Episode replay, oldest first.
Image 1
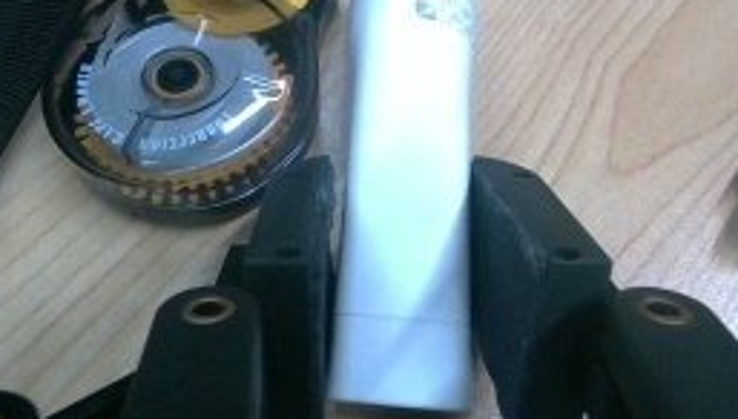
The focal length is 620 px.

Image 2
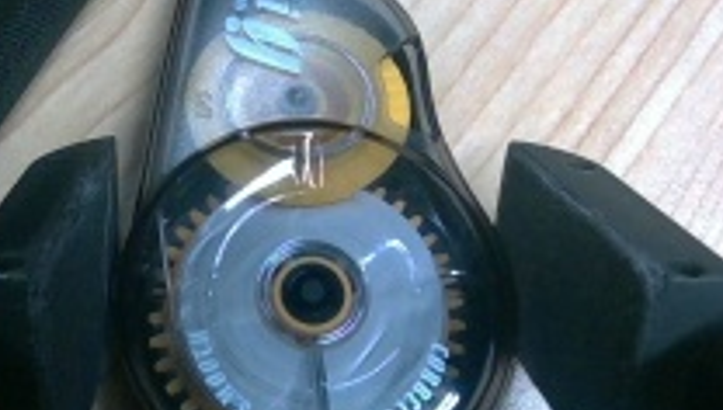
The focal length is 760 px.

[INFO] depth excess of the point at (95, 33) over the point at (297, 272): 3.4 centimetres.
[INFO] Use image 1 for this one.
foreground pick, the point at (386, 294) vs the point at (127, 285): The point at (386, 294).
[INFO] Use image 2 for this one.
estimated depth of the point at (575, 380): 8.5 centimetres.
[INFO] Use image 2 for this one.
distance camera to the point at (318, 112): 9.3 centimetres.
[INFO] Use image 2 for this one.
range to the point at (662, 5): 13.6 centimetres.
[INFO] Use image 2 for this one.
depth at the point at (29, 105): 11.2 centimetres.
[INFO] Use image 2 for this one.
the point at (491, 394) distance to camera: 8.7 centimetres.
